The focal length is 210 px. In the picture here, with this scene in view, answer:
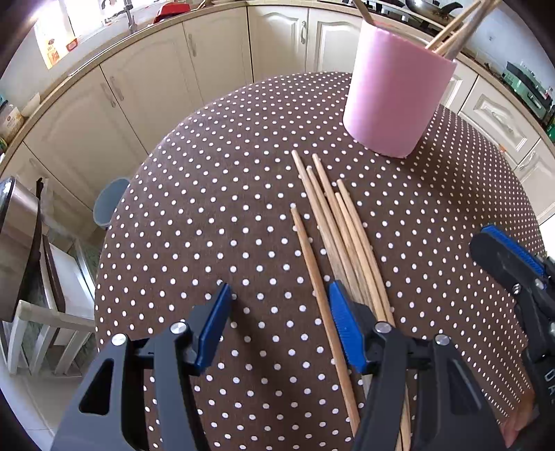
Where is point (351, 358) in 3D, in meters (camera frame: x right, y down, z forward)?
(0.030, 0.052, 0.074)

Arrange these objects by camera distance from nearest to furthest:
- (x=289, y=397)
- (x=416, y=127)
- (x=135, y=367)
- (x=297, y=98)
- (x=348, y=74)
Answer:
(x=135, y=367) → (x=289, y=397) → (x=416, y=127) → (x=297, y=98) → (x=348, y=74)

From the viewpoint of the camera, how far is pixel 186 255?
5.25 inches

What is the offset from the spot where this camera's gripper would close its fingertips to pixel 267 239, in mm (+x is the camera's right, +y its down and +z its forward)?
(-8, -30, 7)

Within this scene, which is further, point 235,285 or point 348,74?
point 348,74

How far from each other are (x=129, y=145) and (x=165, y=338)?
110.2 centimetres

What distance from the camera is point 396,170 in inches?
6.40

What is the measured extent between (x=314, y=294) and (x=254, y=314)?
37 millimetres

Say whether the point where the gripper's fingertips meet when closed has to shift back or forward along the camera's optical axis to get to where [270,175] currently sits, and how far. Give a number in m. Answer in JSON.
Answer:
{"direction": "forward", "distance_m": 0.028}

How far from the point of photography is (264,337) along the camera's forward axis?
11.3 centimetres

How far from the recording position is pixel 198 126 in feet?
0.62

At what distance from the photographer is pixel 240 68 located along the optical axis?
3.388 feet

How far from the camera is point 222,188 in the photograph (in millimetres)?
156

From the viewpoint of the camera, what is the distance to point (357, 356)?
0.231 ft

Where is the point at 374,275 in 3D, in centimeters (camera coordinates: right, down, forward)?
(5.9, 2.7, 12.2)

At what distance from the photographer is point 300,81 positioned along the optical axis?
22.4 cm

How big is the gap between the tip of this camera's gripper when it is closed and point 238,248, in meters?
0.04

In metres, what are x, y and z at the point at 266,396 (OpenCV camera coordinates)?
(-0.008, 0.095, 0.098)

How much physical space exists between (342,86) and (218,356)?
0.31 metres

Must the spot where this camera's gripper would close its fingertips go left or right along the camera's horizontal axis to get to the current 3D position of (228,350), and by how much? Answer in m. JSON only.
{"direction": "left", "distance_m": 0.030}

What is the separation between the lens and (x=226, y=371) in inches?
4.11

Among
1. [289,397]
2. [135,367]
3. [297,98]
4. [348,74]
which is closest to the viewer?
[135,367]

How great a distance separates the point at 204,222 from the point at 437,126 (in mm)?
297

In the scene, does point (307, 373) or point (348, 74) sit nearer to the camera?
point (307, 373)

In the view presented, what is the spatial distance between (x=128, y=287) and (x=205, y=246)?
0.224 ft

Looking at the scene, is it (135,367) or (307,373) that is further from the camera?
(307,373)

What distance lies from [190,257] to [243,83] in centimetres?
143.0
